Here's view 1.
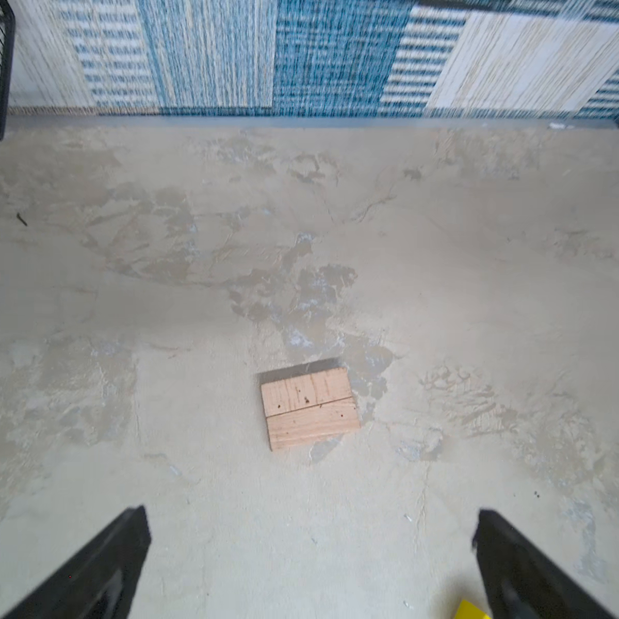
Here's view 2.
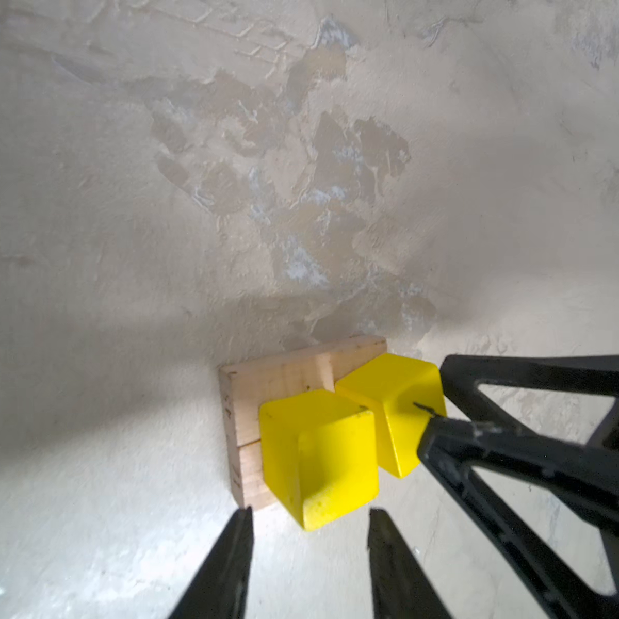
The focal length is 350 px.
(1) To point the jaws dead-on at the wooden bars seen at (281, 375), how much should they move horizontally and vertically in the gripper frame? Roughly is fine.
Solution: 10 mm to the left, 4 mm up
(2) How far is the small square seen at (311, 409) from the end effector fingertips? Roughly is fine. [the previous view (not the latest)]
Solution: Roughly 195 mm
